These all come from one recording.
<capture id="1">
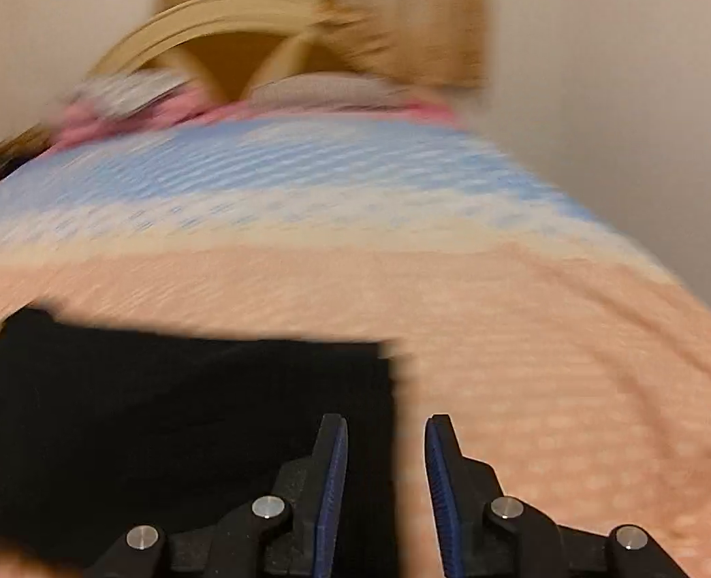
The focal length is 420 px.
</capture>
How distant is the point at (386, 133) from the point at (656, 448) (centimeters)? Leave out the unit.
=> 100.0
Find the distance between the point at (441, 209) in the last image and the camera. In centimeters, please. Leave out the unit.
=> 57.8
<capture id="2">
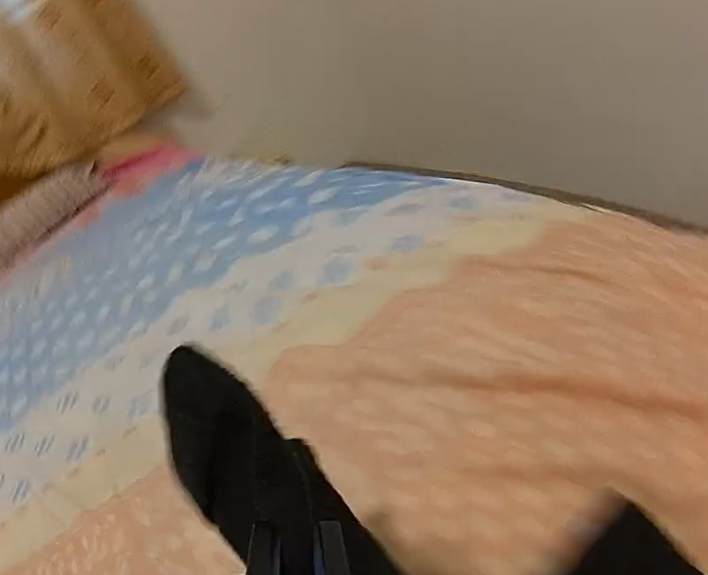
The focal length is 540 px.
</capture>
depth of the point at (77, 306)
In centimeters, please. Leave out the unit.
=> 70.0
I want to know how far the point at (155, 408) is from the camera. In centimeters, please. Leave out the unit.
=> 40.7
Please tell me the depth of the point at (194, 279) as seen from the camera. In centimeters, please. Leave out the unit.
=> 58.0
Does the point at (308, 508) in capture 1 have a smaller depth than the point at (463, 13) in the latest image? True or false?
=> true
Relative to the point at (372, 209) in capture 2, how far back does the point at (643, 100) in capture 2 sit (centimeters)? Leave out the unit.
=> 46.9
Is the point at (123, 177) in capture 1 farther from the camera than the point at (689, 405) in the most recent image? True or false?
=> true
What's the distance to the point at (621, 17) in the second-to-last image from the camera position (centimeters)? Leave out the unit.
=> 114.6
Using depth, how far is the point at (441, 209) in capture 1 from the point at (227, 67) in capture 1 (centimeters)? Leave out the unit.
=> 146.8
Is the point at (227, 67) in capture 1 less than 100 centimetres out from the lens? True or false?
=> false
